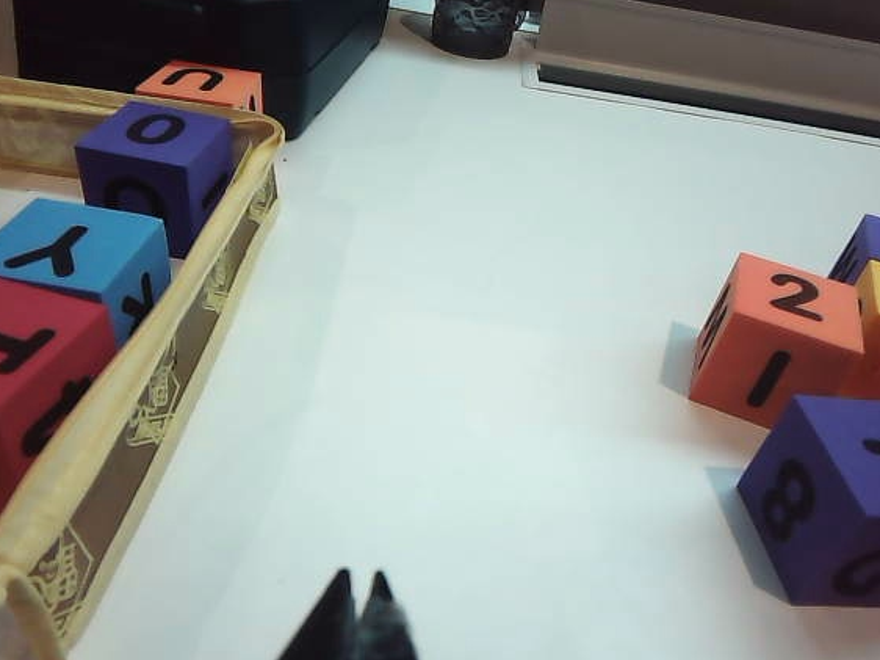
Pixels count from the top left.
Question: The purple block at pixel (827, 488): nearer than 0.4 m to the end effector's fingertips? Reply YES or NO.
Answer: YES

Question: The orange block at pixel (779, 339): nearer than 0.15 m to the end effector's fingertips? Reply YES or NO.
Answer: NO

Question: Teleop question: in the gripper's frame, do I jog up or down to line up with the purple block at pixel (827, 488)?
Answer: down

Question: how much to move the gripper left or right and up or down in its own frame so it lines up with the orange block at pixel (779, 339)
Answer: right: 0.145 m / down: 0.065 m

